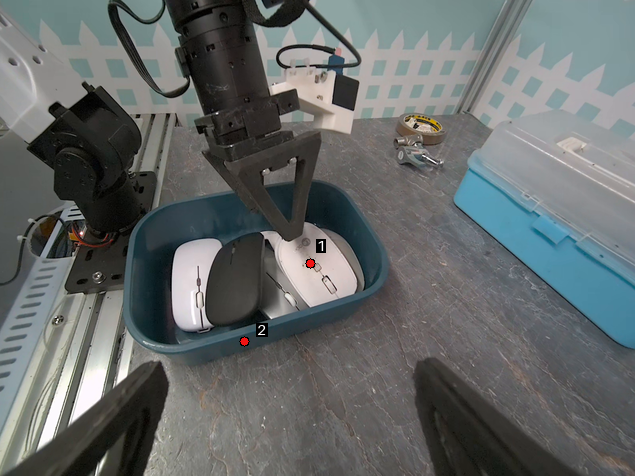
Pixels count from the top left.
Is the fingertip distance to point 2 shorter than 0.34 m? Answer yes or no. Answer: Yes.
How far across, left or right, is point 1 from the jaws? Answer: 0.018 m right.
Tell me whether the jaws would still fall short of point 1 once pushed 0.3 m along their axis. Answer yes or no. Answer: No.
